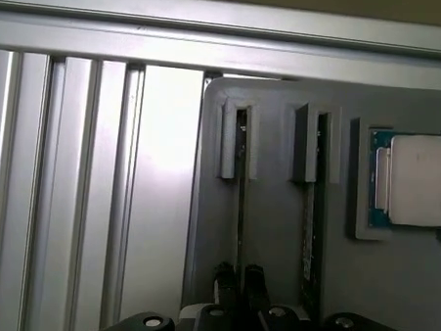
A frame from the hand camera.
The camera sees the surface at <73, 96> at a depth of 7.5 in.
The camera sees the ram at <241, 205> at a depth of 7.2 in.
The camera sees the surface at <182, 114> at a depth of 7.7 in.
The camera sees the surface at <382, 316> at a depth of 7.5 in.
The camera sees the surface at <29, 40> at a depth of 7.4 in.
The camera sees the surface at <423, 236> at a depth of 7.6 in.
